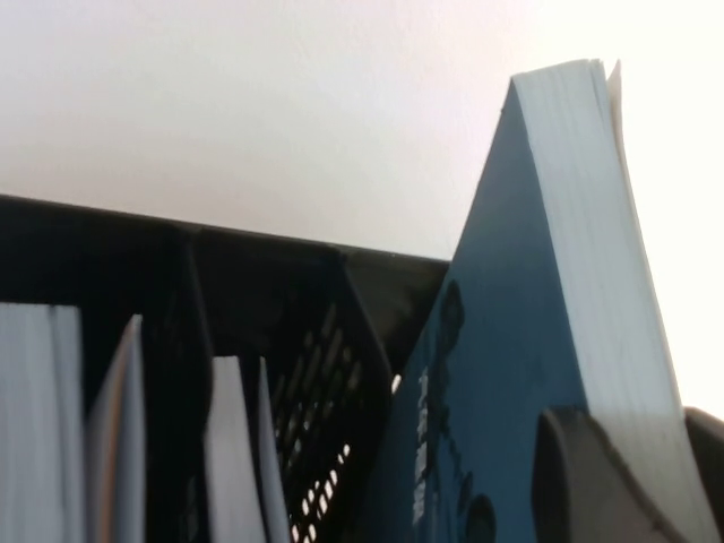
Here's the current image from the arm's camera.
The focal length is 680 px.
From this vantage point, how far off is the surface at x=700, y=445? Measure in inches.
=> 4.0 in.
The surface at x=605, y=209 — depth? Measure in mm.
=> 118 mm.
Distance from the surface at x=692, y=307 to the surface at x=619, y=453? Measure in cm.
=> 56.9 cm.
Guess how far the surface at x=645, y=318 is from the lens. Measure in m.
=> 0.110 m.
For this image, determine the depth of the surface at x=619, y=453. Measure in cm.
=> 10.0 cm.
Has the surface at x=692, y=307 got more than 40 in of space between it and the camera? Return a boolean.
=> False
